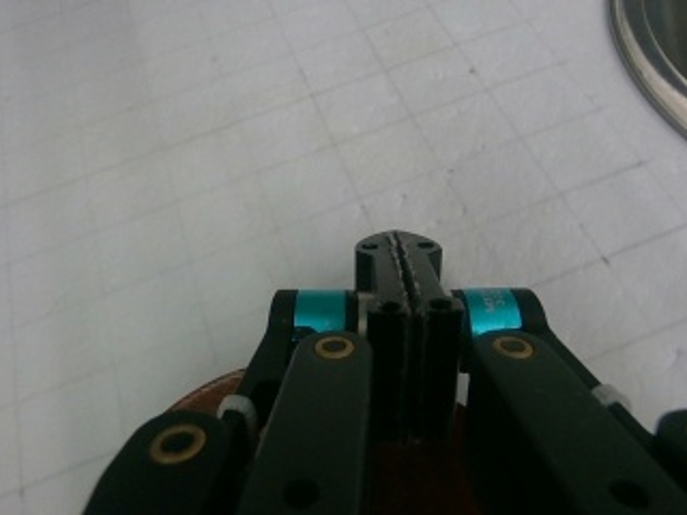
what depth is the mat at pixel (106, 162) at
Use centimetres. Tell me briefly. Depth: 13.9 centimeters.
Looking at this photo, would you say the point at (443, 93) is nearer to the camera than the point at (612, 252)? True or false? False
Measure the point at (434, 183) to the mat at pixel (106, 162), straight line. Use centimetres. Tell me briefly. ~9.6 centimeters
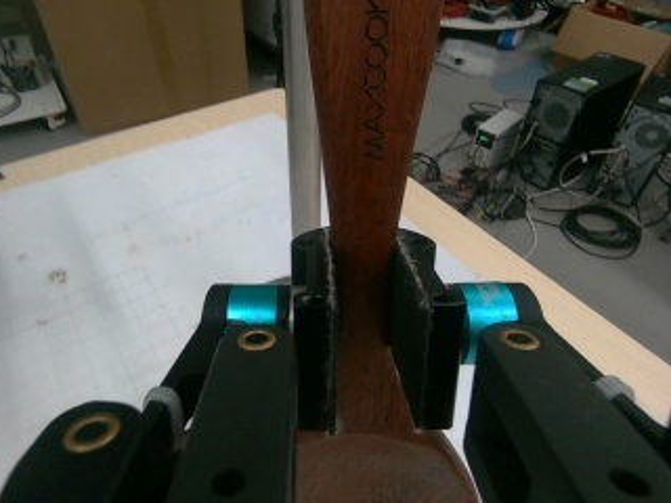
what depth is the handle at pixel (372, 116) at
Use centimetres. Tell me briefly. Depth: 7.6 centimeters.
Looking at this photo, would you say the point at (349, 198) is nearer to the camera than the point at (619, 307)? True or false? True
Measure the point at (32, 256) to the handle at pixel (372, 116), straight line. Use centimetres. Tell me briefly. ~47.8 centimeters
